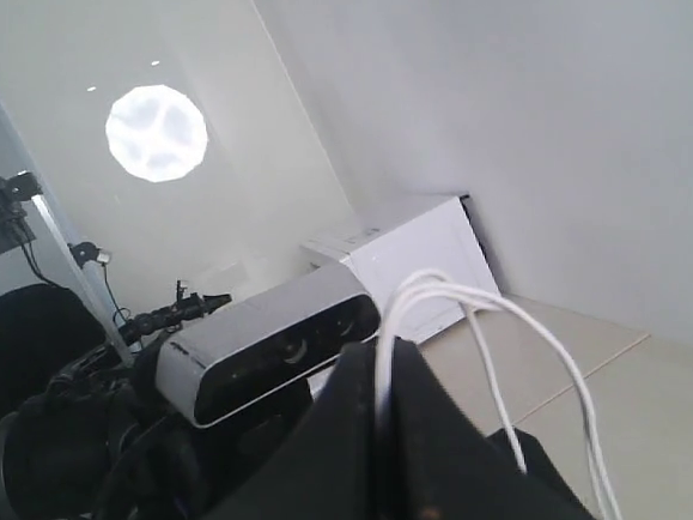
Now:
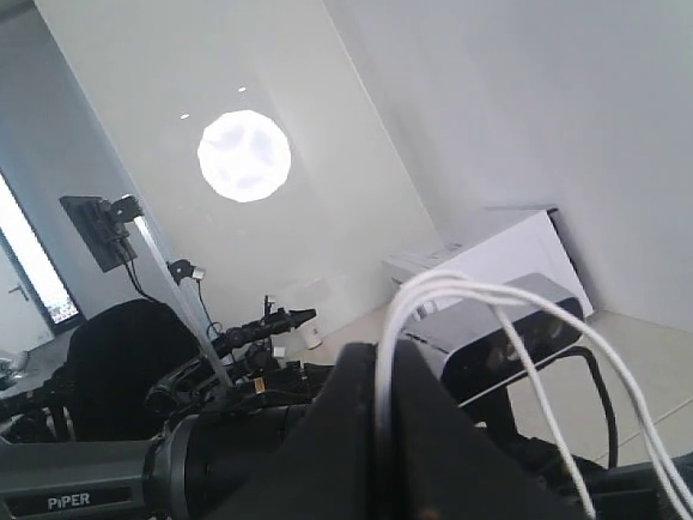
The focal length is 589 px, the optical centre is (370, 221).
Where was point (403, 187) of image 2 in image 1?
[323, 171]
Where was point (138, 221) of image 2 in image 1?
[36, 199]
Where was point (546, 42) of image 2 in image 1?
[462, 33]
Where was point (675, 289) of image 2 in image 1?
[573, 273]
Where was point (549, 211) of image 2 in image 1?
[462, 197]
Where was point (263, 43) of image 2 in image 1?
[178, 17]
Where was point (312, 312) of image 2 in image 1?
[227, 297]
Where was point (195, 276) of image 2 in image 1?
[100, 259]
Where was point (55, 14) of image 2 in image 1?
out of view
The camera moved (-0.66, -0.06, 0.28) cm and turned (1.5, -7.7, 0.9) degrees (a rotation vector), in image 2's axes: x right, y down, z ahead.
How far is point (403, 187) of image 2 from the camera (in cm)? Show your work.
Match in image 1: (323, 171)
Lens distortion: small
Corrected for the turn = (323, 171) rotated by (-1.5, 7.7, -0.9) degrees = (402, 187)
Shift in x = 402 - 403 = -1 px, too small to triangulate
Depth ~ 233.9 cm
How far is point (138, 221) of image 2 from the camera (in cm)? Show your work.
Match in image 1: (36, 199)
Lens distortion: small
Corrected for the turn = (36, 199) rotated by (-1.5, 7.7, -0.9) degrees = (134, 220)
Shift in x = 134 - 138 = -4 px, too small to triangulate
Depth ~ 137.5 cm
